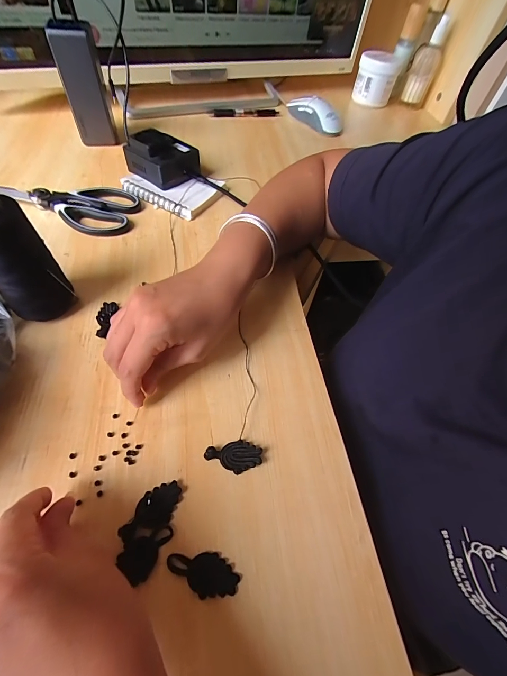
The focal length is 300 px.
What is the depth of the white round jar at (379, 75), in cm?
65.6
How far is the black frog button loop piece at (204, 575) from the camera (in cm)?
18.7
